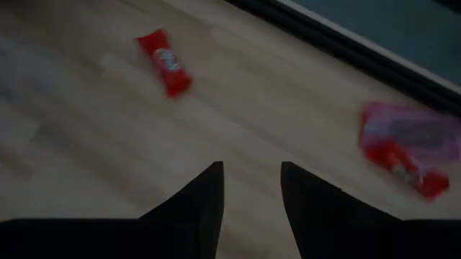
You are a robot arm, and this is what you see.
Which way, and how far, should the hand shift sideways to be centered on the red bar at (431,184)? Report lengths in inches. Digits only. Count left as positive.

-8.1

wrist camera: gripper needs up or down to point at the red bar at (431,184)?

down

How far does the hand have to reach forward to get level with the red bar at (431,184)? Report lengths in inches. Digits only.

4.8

